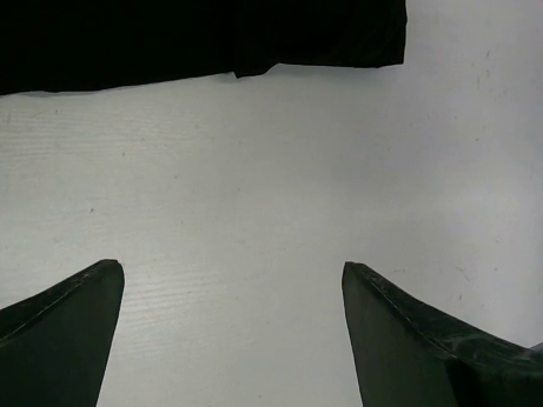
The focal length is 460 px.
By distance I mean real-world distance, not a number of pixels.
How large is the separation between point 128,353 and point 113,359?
1.2cm

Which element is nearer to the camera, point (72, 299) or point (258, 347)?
point (72, 299)

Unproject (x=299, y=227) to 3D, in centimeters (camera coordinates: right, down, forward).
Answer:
(2.5, 2.2, 42.6)

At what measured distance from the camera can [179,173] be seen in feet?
1.16

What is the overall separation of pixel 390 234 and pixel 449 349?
432mm

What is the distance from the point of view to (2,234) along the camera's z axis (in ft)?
0.93

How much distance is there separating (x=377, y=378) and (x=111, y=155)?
26.6 centimetres

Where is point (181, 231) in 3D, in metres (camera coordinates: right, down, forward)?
(-0.070, 0.022, 0.357)

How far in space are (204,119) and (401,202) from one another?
0.814ft

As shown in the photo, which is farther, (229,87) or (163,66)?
(229,87)

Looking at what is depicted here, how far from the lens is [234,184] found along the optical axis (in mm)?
384

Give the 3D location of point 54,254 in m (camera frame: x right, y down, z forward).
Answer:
(-0.146, 0.034, 0.302)

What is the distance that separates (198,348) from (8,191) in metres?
0.18

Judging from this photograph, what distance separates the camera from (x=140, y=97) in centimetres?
33.5

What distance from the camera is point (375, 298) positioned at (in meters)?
0.11

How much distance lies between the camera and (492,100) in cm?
60.8

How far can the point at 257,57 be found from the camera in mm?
373

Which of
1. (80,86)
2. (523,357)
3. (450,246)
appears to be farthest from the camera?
(450,246)

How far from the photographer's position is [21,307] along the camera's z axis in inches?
3.87

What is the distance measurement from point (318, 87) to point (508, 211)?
0.36m

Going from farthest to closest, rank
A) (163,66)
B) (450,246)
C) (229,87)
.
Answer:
(450,246) > (229,87) > (163,66)

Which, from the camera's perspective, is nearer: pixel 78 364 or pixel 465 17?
pixel 78 364

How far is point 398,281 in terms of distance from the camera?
508 mm
